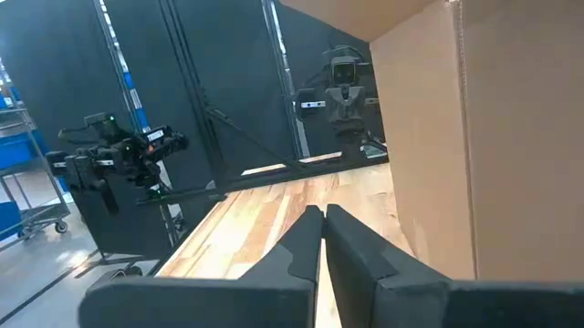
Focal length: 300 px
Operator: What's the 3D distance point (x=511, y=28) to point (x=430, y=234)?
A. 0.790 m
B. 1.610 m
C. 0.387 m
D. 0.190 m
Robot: D
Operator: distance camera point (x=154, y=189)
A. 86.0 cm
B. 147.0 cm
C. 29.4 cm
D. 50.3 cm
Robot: A
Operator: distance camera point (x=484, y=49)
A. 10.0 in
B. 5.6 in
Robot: B
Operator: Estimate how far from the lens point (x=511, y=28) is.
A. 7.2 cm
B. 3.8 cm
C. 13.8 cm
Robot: C
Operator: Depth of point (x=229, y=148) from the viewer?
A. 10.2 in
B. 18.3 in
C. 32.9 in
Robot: C
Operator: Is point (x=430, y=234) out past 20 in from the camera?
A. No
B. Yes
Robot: A
